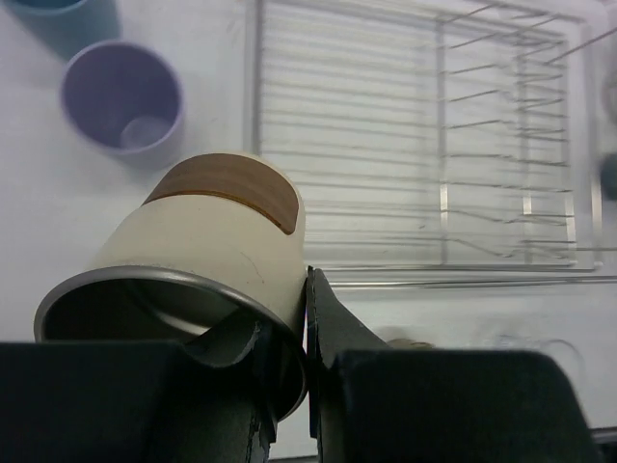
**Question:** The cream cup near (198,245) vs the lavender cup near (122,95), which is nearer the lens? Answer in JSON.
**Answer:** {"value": "cream cup"}

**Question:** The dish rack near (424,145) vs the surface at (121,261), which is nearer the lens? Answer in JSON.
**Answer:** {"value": "surface at (121,261)"}

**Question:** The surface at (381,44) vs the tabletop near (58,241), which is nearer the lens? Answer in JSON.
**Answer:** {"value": "tabletop near (58,241)"}

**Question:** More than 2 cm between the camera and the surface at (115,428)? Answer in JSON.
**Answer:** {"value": true}

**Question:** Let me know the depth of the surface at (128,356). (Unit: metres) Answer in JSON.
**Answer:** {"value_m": 0.034}

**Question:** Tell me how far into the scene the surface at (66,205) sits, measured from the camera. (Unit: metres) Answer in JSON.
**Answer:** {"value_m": 0.335}

